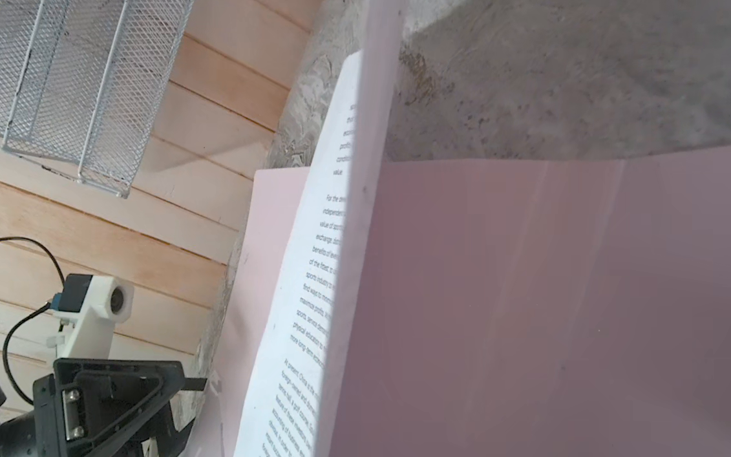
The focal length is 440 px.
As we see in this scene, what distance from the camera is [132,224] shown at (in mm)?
533

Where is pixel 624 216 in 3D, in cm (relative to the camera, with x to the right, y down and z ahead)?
(6.4, -0.2, 12.3)

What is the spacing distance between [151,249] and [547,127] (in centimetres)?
52.7

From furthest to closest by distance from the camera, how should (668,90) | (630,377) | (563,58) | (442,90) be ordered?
(442,90), (563,58), (668,90), (630,377)

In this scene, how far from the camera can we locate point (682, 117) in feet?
0.40

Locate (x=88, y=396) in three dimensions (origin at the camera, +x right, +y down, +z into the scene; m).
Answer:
(-0.171, 0.097, 0.237)

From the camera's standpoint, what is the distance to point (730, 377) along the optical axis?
0.09 meters

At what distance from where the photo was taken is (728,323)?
0.10 m

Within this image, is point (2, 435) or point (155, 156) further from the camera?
point (155, 156)

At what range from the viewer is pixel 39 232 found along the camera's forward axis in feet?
1.60

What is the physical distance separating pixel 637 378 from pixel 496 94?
4.47 inches

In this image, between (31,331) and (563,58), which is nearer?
(563,58)

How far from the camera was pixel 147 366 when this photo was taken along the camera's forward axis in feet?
0.81

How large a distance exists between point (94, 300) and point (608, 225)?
1.077 ft

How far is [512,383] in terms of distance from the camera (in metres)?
0.13

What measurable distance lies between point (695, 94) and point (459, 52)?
0.12 metres

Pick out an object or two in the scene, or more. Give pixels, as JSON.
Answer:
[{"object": "sheet", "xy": [304, 313]}]

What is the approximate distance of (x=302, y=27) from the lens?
58.0cm
